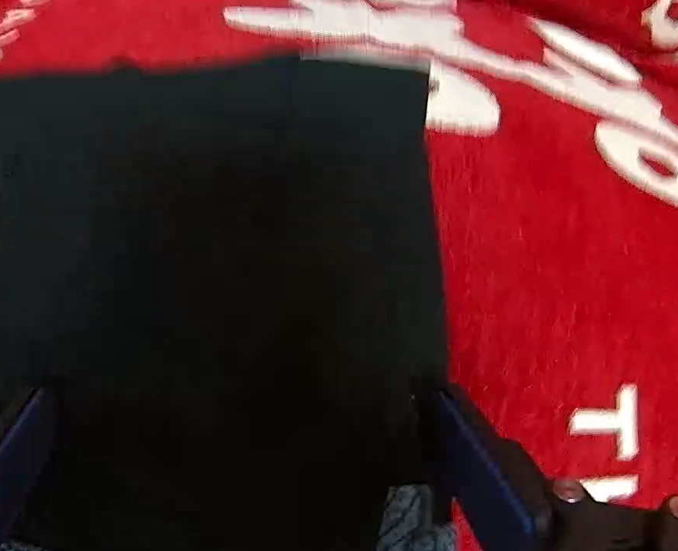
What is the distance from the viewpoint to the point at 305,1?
284 millimetres

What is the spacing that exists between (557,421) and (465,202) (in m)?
0.106

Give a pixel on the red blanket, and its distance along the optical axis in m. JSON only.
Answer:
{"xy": [596, 336], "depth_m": 0.198}

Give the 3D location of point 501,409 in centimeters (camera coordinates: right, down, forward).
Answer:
(6.5, 5.2, 17.4)

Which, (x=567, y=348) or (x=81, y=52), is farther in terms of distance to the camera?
(x=81, y=52)

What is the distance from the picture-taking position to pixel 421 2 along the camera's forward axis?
311 millimetres

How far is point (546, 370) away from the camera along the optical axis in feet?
0.607

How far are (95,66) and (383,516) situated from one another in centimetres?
26.0

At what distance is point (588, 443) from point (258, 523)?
0.150 metres

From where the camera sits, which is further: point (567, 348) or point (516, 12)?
point (516, 12)

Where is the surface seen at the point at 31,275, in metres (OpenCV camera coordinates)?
(-0.084, 0.001, 0.111)

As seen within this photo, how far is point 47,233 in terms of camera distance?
0.117m

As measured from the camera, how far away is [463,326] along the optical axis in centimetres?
18.6

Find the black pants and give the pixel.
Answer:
(127, 259)

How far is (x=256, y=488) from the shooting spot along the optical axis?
0.327ft

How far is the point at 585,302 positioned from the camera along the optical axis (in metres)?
0.204

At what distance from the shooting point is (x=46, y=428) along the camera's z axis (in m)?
0.090

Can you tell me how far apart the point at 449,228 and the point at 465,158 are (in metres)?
0.047

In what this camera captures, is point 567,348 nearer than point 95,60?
Yes
